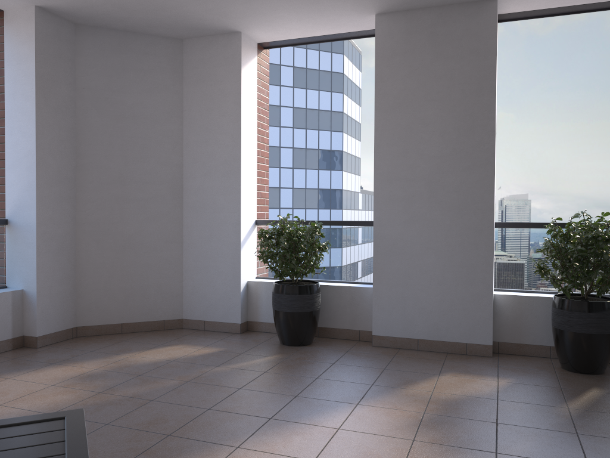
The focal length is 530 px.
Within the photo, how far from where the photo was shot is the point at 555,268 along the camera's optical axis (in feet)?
13.4

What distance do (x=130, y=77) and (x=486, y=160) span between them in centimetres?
337

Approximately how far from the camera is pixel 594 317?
378 centimetres

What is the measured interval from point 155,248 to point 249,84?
1.87 meters

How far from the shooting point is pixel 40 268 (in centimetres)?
454

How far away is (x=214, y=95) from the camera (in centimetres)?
517

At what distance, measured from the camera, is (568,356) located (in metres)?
3.91

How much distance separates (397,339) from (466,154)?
168cm

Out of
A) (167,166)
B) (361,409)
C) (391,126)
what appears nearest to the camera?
(361,409)

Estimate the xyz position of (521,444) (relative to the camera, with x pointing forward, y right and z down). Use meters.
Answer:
(2.67, 1.09, 1.09)

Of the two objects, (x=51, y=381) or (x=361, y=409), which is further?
(x=51, y=381)

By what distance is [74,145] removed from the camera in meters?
4.88

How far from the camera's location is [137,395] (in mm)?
3364

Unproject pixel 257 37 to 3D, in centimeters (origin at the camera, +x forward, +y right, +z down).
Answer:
(522, -47, -189)

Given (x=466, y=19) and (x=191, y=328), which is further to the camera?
(x=191, y=328)

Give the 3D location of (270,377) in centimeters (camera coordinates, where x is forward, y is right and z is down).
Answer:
(375, -25, 105)

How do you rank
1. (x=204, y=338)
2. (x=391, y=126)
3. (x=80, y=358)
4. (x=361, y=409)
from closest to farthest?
(x=361, y=409) < (x=80, y=358) < (x=391, y=126) < (x=204, y=338)

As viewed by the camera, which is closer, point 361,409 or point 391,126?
point 361,409

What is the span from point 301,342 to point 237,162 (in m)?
1.81

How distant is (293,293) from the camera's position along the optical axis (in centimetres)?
456

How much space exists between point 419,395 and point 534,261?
61.1 inches

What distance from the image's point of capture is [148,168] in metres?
5.17

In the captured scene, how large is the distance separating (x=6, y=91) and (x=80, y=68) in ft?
2.19
